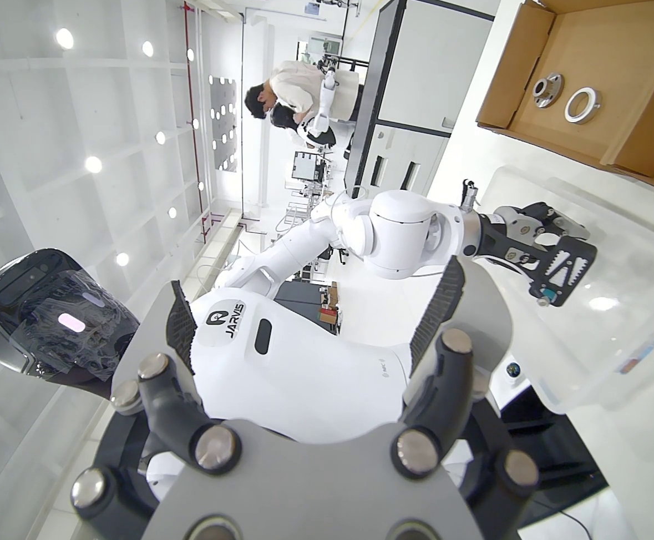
> Is point (202, 52) located more distant from the camera compared to point (335, 402)?
A. No
B. Yes
B
> I'd like the distance from the camera to point (78, 116).
A. 195 cm
B. 308 cm
B
> what depth is point (113, 247) at
A. 386 cm
B. 214 cm
A
> how far away is point (25, 138) from the camera in this shot
A. 253 cm
B. 459 cm
A
> how far away is point (107, 129) from the camera in this shot
A. 354 cm
B. 227 cm
A
> Tell me the distance between the camera and point (53, 430).
A. 312 cm
B. 605 cm
A
